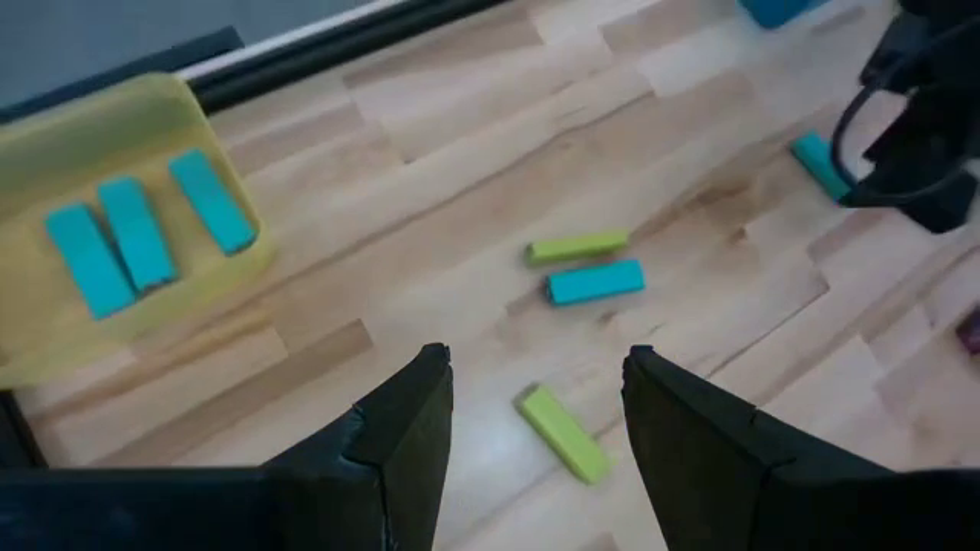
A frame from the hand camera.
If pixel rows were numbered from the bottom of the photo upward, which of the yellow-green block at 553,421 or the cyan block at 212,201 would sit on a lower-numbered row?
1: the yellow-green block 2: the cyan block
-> 1
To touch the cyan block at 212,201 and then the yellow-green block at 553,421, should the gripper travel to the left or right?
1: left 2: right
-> 2
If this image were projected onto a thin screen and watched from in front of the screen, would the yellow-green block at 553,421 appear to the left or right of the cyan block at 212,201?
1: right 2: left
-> 1
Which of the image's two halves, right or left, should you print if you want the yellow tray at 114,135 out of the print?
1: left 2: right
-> 2
